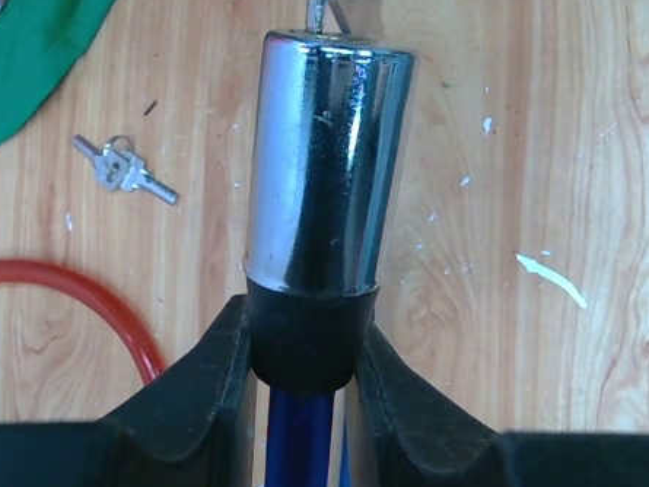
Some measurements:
What's the depth of the point at [362, 309] in this frame? about 10.9 cm
What is the distance between the camera and the point at [487, 40]? about 27.8 cm
The point at [495, 78] — depth? about 27.6 cm
depth of the point at [524, 217] about 26.7 cm
How far does the camera sit from the point at [343, 48]? about 8.7 cm
Estimate the true distance between the point at [524, 217] and the point at [343, 48]. about 19.9 cm
I want to know how far the point at [423, 318] is from the camera. about 27.6 cm
